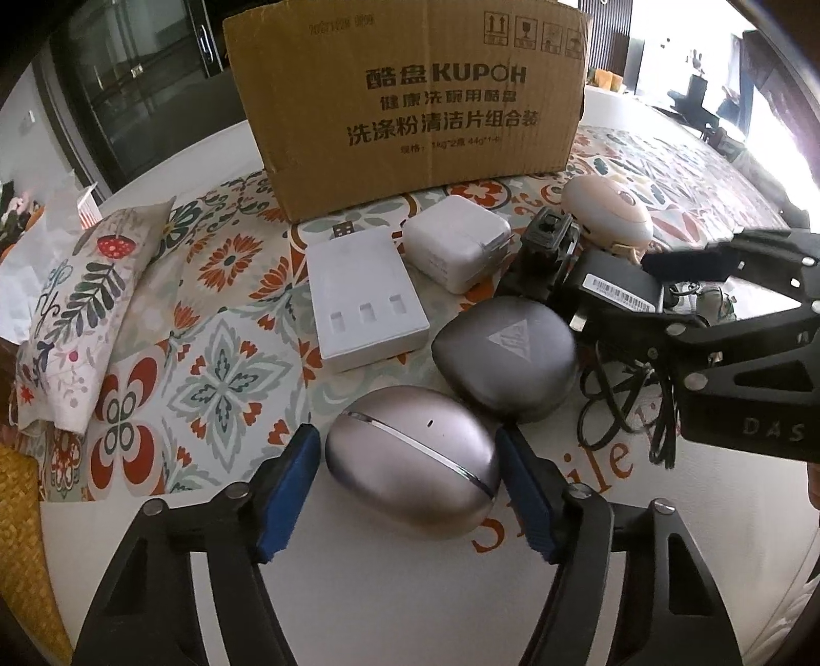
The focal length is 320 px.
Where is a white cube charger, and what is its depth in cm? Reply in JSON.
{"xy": [456, 241], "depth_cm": 13.9}
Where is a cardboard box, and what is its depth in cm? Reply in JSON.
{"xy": [365, 100], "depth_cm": 13.3}
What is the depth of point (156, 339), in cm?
16.0
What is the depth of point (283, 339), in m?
0.15
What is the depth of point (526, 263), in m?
0.13
